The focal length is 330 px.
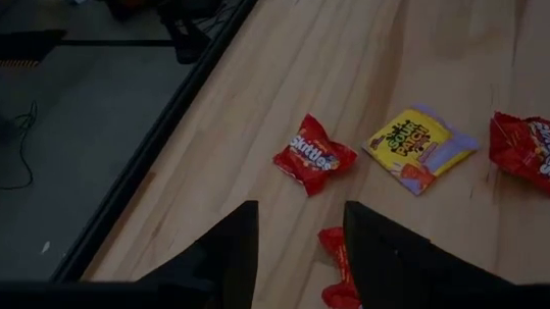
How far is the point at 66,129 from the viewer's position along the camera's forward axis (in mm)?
2139

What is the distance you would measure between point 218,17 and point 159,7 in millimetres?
448

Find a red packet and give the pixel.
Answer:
(341, 296)

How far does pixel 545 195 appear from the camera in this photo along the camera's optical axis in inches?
10.58

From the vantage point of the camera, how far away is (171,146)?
17.57 inches

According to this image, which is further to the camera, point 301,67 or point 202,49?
point 202,49

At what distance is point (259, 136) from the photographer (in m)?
0.407

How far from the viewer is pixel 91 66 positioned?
8.292ft

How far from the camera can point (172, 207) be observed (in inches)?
15.16

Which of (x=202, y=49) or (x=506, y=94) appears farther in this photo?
(x=202, y=49)

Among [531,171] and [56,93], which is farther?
[56,93]

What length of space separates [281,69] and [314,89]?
7.0 centimetres

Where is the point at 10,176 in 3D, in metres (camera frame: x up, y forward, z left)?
(-0.139, 2.022, 1.637)

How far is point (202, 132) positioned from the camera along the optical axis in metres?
0.443

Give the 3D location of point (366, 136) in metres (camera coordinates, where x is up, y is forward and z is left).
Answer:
(0.020, 0.358, -0.099)

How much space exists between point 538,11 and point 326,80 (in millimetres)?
251

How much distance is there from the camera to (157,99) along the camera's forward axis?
201.3cm

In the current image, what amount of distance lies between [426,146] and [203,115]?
28.7cm
